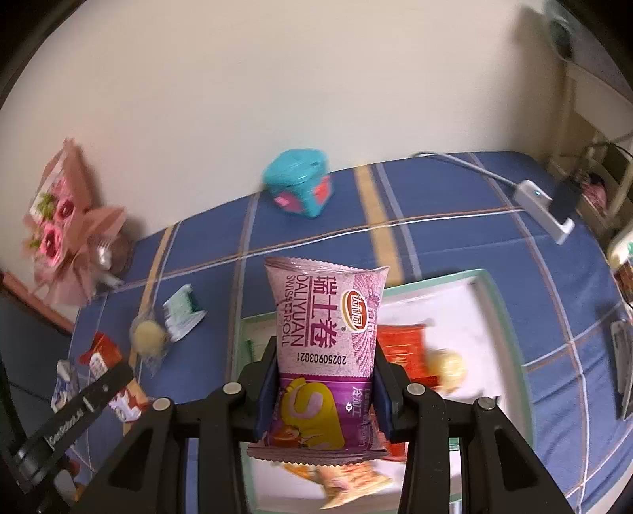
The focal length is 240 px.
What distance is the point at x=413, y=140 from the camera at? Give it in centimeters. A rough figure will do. 37
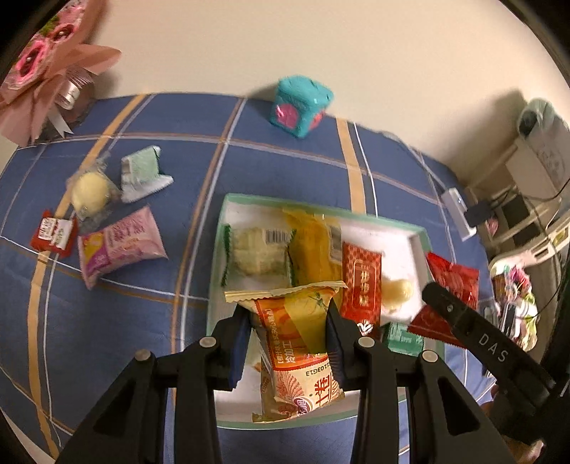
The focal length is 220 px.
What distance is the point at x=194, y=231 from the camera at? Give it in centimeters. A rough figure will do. 23
